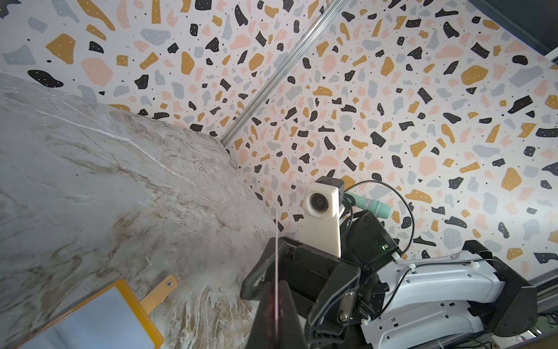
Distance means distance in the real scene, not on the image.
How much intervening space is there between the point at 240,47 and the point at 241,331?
0.720m

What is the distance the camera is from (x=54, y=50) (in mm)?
382

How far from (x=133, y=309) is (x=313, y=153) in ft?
2.242

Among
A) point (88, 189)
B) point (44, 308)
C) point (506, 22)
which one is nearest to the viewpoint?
point (44, 308)

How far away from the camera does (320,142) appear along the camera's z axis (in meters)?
0.779

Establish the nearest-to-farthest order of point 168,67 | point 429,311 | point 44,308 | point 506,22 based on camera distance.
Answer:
point 44,308
point 429,311
point 168,67
point 506,22

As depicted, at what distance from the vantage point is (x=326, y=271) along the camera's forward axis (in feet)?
0.690

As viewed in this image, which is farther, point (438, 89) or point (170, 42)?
point (438, 89)

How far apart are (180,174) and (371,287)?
49.0 cm

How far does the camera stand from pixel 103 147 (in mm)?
404

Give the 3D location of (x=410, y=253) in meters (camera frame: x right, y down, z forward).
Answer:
(0.467, 0.223, 0.675)

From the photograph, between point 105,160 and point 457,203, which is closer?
point 105,160

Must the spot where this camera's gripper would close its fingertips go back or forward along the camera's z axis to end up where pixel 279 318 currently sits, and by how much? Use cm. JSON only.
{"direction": "back", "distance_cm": 2.2}

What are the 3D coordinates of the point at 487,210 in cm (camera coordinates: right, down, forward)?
(64.8, 7.4, 59.9)

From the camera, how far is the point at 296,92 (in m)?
0.807

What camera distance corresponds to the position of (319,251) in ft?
0.748

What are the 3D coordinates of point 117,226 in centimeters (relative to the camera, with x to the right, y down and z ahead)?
(-26.3, 6.6, 32.8)

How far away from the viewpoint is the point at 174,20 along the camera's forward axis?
1.543 ft

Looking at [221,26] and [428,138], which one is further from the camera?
[428,138]

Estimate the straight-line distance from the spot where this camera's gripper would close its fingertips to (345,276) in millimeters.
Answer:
119

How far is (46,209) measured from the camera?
273 millimetres

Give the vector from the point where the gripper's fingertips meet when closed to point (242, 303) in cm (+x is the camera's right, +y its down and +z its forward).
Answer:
(-6.8, 18.7, 32.6)

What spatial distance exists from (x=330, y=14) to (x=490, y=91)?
572mm

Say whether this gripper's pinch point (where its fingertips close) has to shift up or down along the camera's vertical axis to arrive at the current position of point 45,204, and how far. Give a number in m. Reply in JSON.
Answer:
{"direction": "up", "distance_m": 0.024}

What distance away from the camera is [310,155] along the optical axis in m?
0.796

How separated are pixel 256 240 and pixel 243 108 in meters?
0.532

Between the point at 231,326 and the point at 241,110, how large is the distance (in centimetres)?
73.0
